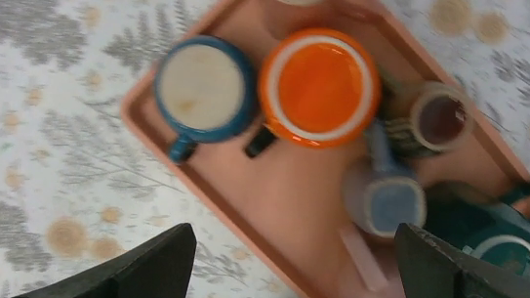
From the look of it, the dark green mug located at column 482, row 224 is 258 mm from the camera.
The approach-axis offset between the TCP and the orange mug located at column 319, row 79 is 143 mm.
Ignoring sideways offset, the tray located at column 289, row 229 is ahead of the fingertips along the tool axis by 123 mm.
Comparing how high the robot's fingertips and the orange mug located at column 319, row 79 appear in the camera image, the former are lower.
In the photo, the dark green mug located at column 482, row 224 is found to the right of the gripper.
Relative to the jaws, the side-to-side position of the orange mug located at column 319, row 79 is 18 mm right.
